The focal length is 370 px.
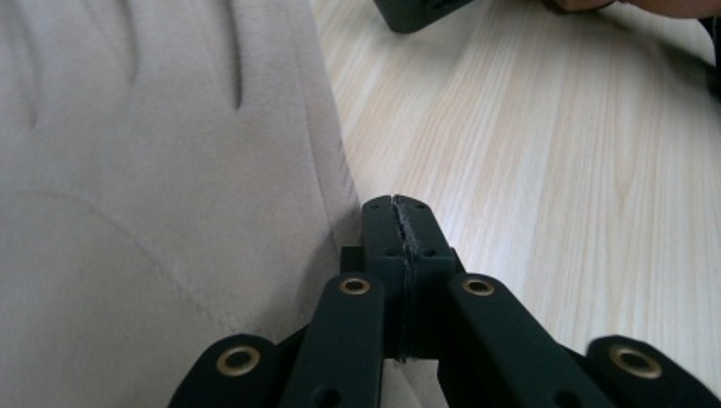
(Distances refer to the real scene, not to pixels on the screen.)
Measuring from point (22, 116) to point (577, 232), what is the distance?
0.646 feet

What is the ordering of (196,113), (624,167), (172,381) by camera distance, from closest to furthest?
(172,381) → (196,113) → (624,167)

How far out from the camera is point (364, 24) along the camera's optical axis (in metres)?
0.168

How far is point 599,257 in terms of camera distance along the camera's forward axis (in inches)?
5.83

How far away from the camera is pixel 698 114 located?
0.212 metres

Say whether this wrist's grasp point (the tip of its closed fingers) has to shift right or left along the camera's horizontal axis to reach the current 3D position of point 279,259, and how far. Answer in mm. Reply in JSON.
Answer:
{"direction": "left", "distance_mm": 30}

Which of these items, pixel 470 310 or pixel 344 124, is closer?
pixel 470 310

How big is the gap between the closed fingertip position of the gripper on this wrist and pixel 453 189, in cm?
4.0

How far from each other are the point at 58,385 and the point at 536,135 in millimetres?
185

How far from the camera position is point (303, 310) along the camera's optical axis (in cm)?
9.2

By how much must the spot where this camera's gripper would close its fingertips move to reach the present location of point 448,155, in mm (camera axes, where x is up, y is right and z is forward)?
(27, 25, 33)

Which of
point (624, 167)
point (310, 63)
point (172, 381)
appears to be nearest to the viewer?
point (172, 381)

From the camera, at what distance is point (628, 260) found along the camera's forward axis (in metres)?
0.152

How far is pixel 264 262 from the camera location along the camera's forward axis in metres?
0.094

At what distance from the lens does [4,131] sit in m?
0.106

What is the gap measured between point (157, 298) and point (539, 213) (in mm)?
138

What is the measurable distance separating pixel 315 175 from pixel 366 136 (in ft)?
0.122

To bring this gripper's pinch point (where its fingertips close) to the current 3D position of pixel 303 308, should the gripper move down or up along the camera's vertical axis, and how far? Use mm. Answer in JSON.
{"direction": "down", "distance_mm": 19}

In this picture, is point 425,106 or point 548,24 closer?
point 425,106

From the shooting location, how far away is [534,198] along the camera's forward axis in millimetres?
150

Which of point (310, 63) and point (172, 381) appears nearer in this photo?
point (172, 381)

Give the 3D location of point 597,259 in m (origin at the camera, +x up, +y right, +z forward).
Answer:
(-0.022, 0.095, 0.148)

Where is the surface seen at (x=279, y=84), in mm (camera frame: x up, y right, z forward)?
(46, -31, 140)

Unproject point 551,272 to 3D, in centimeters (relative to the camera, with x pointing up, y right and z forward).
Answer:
(-2.6, 7.2, 13.8)

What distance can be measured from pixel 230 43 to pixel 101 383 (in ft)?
0.390

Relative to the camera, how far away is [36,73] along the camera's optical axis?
0.116 meters

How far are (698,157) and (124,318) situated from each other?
26.7 cm
